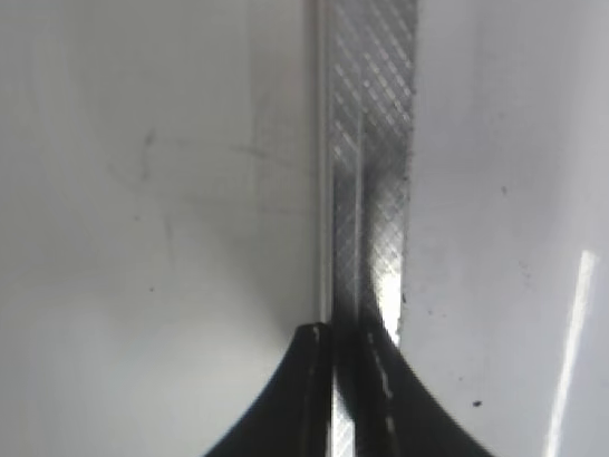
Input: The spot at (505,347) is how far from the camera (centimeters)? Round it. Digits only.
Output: 13
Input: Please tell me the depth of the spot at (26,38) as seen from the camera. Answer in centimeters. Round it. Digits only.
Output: 10
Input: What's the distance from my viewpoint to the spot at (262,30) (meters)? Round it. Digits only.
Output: 0.10
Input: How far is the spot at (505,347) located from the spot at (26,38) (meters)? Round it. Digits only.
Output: 0.12
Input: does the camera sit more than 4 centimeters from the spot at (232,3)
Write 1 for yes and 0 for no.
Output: 1
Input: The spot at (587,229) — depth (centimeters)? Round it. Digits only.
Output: 12
